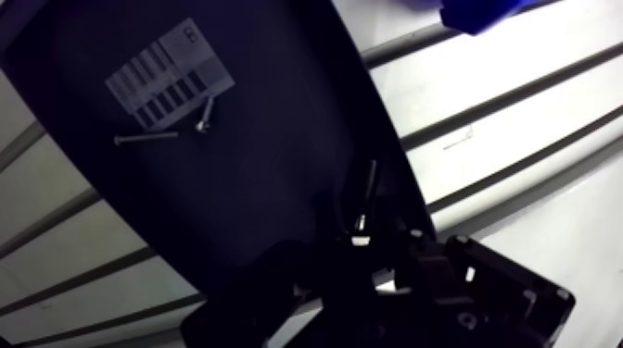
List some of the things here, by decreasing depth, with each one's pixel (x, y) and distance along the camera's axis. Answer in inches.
- metal bolt: [119, 141]; 6.0 in
- metal bolt: [203, 123]; 5.9 in

